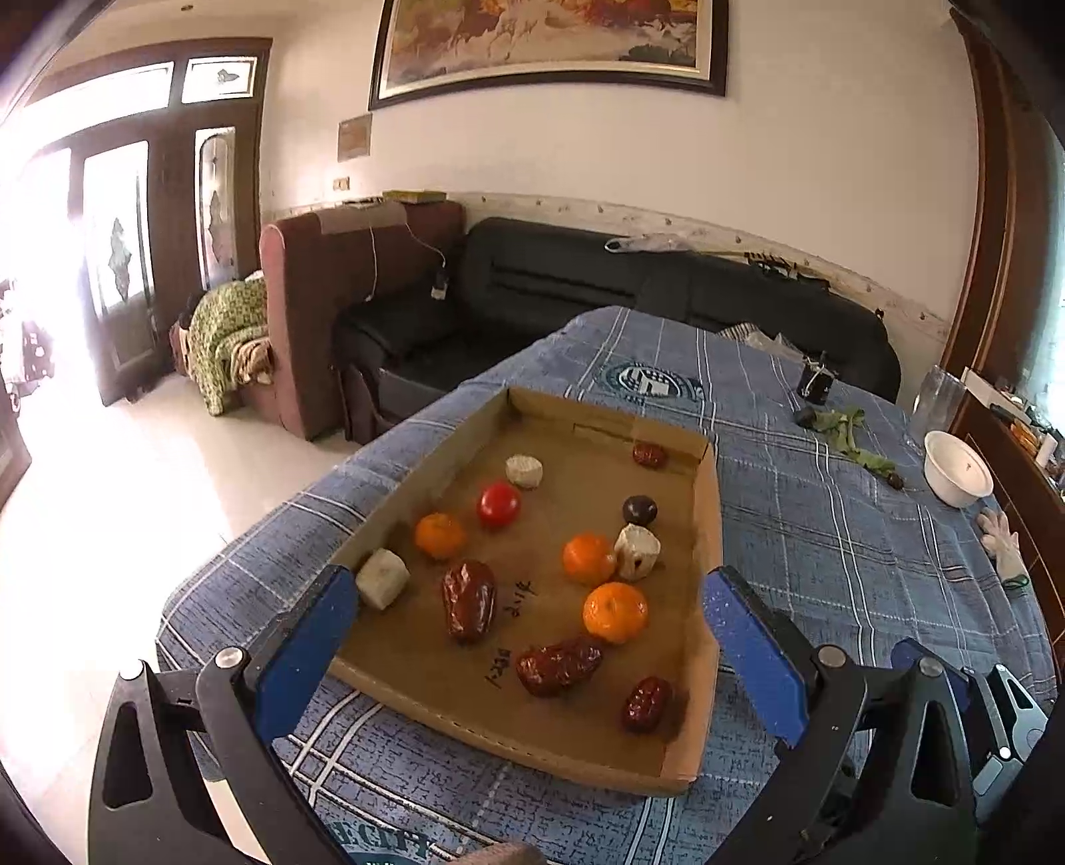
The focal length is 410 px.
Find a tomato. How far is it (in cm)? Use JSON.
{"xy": [498, 503], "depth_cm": 26.9}
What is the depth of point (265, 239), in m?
1.05
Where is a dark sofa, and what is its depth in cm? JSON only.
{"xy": [599, 280], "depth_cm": 140.6}
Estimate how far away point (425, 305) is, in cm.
150.1
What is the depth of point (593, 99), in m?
1.25
